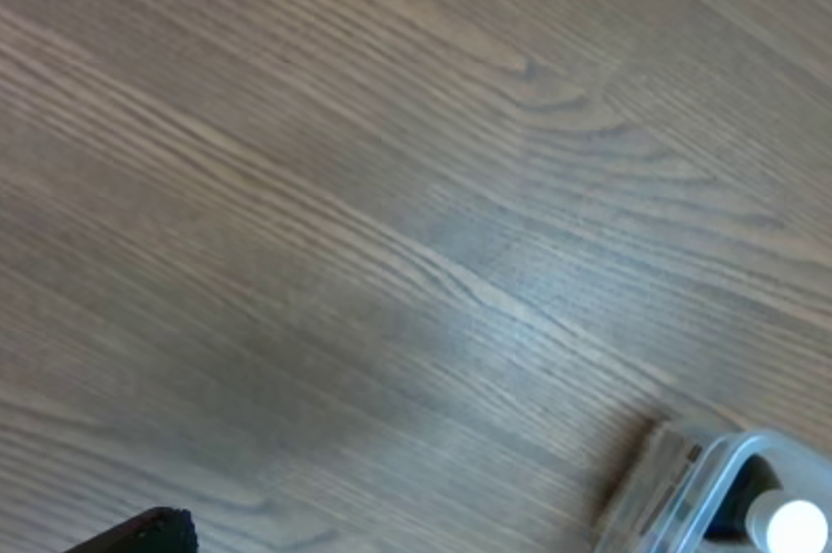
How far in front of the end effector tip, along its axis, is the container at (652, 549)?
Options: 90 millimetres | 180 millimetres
180 millimetres

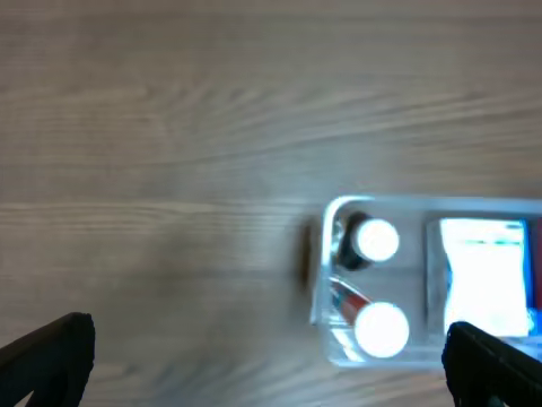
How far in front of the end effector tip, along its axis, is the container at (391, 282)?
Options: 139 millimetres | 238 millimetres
238 millimetres

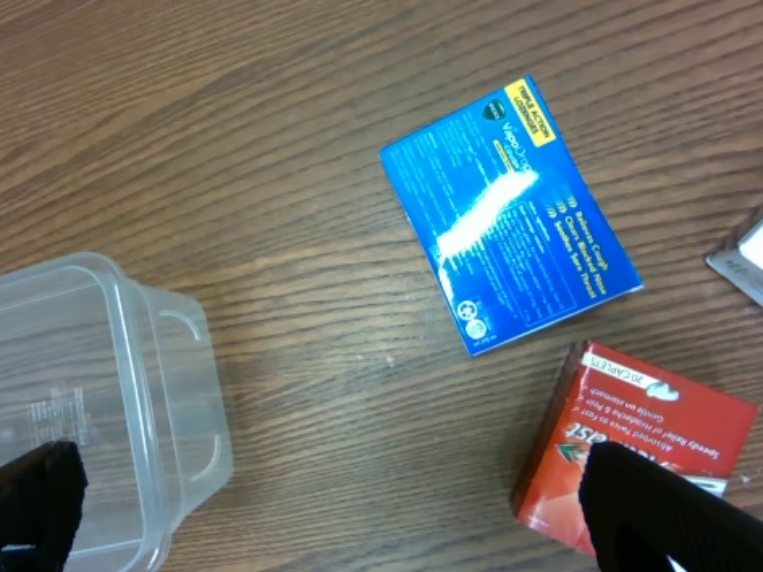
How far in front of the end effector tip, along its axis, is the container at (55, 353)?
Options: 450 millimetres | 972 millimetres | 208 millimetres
208 millimetres

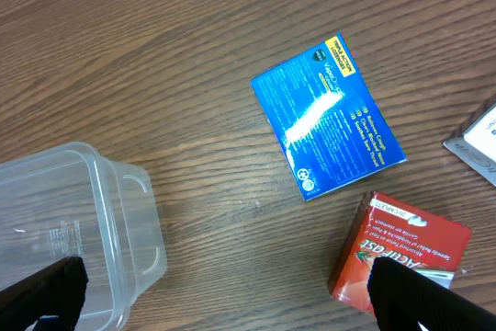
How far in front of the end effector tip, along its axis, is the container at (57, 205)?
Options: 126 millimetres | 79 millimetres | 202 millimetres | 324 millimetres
202 millimetres

